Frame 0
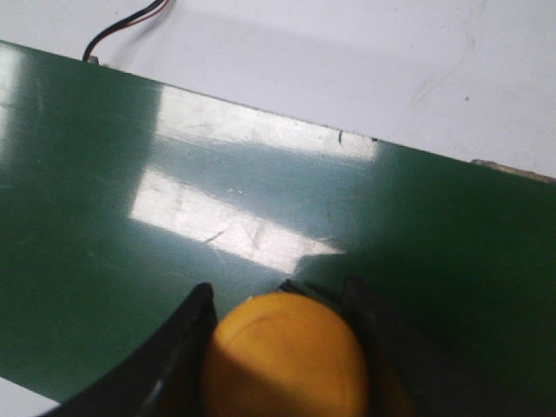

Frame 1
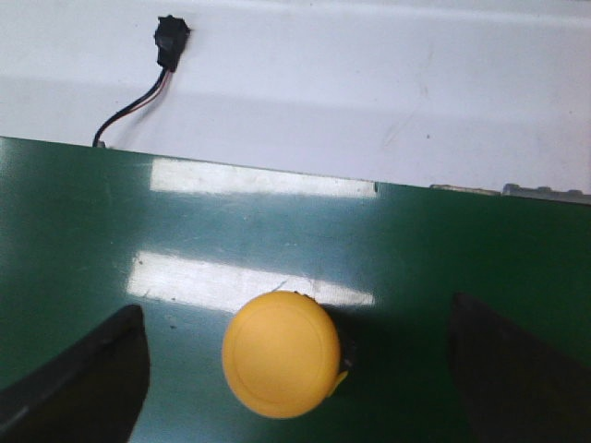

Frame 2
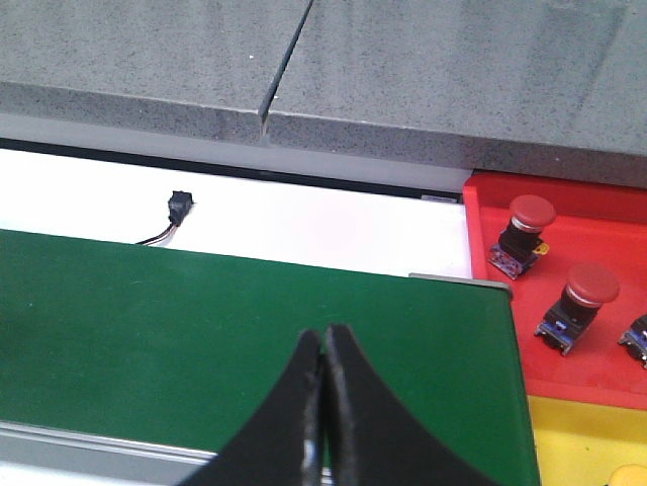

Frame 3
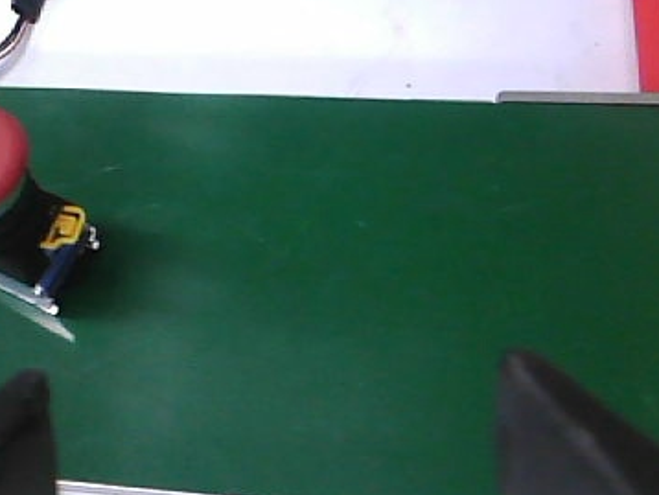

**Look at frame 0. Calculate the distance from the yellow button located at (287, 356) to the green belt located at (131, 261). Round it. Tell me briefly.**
Just about 12 centimetres.

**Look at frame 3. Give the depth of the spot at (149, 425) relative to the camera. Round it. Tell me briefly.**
Looks like 29 centimetres.

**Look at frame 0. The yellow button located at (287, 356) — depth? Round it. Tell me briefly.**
About 9 centimetres from the camera.

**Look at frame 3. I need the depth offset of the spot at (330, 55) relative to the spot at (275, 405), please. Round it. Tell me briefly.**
About 14 centimetres.

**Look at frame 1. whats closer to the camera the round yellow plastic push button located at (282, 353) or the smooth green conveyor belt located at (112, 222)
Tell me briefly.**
Pretty sure it's the round yellow plastic push button.

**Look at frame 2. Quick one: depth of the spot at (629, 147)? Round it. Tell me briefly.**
Depth: 47 centimetres.

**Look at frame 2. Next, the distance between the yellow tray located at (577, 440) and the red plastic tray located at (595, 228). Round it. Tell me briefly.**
Best guess: 24 centimetres.

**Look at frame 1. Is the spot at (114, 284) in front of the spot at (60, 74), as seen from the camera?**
Yes.

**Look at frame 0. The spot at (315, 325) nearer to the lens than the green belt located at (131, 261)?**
Yes.

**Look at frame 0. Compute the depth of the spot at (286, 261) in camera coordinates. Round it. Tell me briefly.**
It's 18 centimetres away.

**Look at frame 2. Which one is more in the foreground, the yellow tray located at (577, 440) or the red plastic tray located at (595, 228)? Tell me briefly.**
the yellow tray

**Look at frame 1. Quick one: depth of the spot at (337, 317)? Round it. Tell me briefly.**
Approximately 21 centimetres.

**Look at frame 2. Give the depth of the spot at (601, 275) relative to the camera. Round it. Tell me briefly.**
38 centimetres or so.

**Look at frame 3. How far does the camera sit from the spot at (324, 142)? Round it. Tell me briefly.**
33 centimetres or so.

